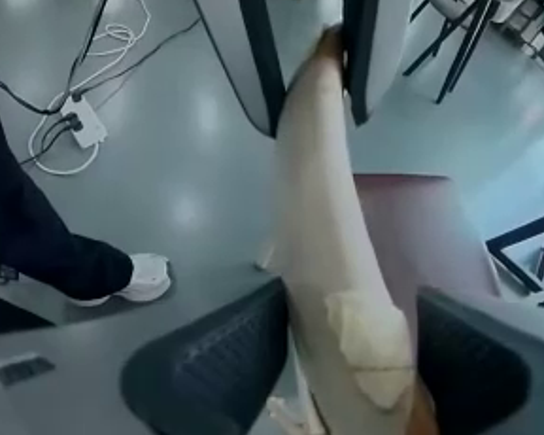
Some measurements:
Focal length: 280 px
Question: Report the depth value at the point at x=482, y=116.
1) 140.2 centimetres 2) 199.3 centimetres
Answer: 1

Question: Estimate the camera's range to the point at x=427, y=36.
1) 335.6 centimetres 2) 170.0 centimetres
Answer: 2

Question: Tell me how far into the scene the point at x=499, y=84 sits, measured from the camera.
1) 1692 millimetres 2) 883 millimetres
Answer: 1

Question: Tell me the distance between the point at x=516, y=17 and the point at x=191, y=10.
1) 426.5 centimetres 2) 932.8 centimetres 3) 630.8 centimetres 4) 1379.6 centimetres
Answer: 1

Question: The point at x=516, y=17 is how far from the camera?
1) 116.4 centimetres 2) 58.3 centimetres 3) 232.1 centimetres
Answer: 3

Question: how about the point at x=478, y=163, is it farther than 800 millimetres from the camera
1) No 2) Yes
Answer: 2

